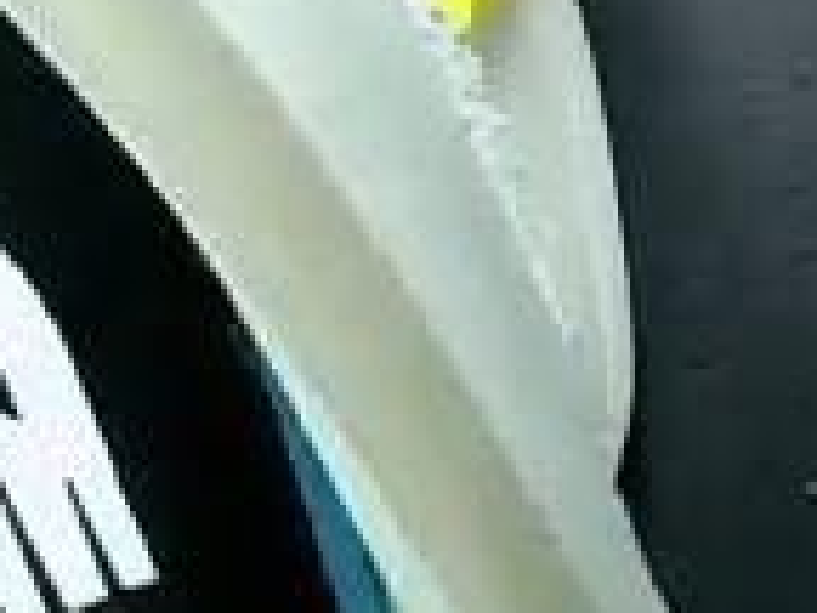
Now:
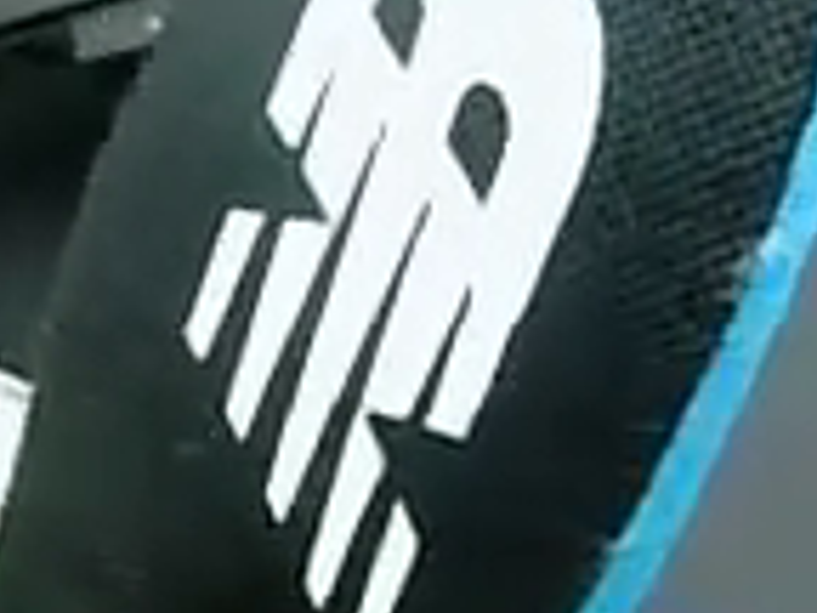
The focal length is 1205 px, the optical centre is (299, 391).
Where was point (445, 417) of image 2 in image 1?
moved
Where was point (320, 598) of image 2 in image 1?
moved
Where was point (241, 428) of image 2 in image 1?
moved
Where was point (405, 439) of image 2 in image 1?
moved
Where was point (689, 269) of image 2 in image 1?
moved
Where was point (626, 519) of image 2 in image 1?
moved
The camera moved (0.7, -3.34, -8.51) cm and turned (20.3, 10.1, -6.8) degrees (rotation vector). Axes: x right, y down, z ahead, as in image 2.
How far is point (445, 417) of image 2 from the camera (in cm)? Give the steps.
Same point in image 1: it moved, so can't triangulate
Depth ≈ 8.6 cm
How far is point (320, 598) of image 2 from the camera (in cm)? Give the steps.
Same point in image 1: it moved, so can't triangulate
Depth ≈ 9.4 cm
